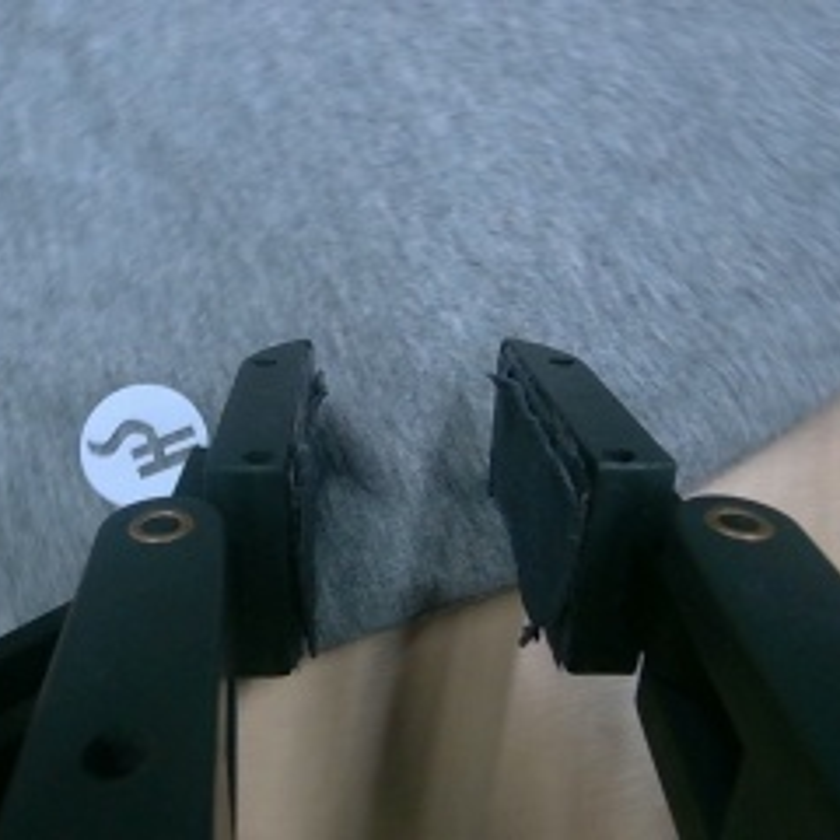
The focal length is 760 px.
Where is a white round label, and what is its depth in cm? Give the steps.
Position in the image: (141, 442)
Opposite edges: (99, 496), (174, 390)
Size in the image = sqrt((174 - 99)^2 + (496 - 390)^2) = 130 px
Actual size ≈ 1.8 cm
Depth = focal length * actual size / size in the image = 760 * 1.8 / 130 = 10.5 cm
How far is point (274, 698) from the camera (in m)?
0.100
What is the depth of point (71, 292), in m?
0.121
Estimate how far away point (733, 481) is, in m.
0.109
